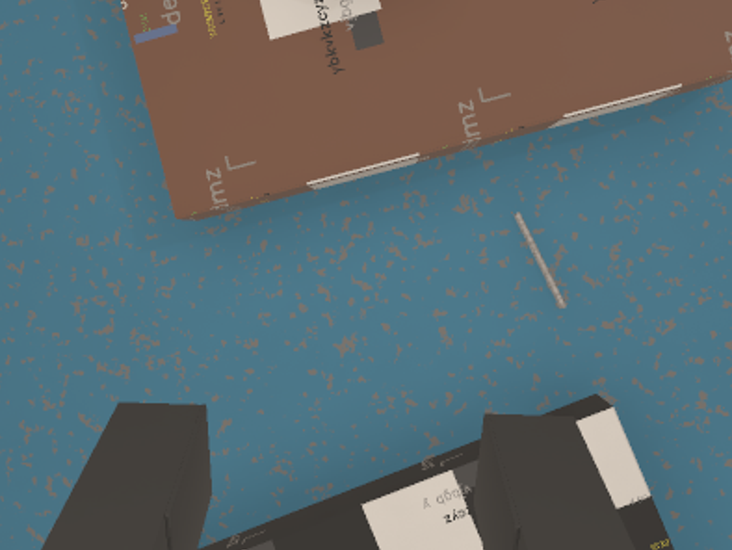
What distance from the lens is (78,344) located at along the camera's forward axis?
32.7cm

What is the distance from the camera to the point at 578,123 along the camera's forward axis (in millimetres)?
314

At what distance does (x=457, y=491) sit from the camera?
11.80 inches

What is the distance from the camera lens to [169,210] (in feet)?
1.055

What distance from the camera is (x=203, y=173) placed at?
287 millimetres

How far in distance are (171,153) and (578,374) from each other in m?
0.206

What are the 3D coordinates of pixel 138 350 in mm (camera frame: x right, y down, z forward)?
(-108, 36, 326)

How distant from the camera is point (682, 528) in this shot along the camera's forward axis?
324mm

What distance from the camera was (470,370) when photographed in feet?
1.057

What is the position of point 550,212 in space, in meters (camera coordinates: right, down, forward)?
(0.084, -0.029, 0.317)

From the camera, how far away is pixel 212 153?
0.286 metres
